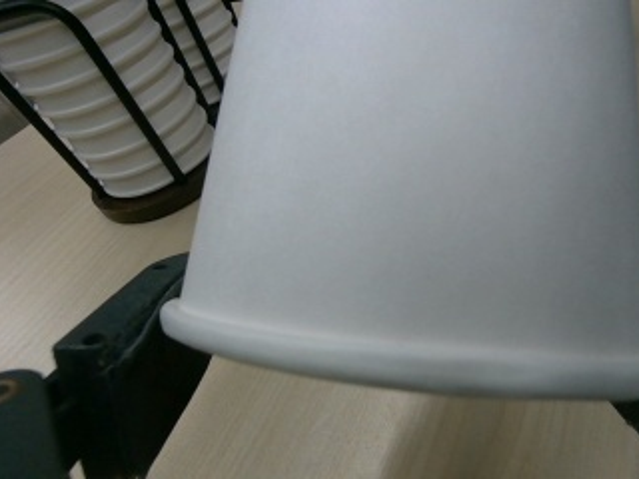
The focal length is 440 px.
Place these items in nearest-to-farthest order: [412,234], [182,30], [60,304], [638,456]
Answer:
1. [412,234]
2. [638,456]
3. [60,304]
4. [182,30]

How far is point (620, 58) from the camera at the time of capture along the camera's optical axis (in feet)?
0.20

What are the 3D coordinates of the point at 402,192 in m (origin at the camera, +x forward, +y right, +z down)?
(0.056, 0.011, -0.006)

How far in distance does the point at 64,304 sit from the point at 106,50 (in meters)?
0.14

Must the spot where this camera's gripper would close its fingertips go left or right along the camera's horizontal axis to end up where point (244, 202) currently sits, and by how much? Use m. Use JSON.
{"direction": "left", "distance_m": 0.030}

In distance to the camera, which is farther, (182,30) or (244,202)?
(182,30)

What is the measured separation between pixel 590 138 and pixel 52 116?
281 millimetres

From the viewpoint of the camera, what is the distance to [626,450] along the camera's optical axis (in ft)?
0.40

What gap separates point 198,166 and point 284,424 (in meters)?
0.18

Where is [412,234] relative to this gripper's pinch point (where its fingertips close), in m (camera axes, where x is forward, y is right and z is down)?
(-0.057, -0.007, -0.008)

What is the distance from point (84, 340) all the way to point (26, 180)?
40.8 cm

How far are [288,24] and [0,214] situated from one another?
398mm

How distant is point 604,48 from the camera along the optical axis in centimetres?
6.0

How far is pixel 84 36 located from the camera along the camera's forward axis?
221 mm

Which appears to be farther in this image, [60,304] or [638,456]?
[60,304]

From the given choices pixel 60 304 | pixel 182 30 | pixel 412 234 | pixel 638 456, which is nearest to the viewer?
pixel 412 234

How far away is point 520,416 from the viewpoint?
14.0 centimetres

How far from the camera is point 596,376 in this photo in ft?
0.17

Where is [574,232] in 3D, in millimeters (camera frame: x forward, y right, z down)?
(55, 34, -1)

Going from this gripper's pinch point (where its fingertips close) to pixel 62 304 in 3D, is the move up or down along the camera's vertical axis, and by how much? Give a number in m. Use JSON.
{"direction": "down", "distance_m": 0.030}

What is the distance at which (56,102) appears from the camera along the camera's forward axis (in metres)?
0.25

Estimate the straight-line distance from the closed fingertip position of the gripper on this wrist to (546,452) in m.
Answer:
0.08

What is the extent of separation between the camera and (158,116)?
0.27 m

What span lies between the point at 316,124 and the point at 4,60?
25.1 centimetres

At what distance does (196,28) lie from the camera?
0.31m

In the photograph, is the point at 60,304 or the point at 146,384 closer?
the point at 146,384

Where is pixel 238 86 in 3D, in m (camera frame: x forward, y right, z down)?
(0.073, -0.013, -0.025)
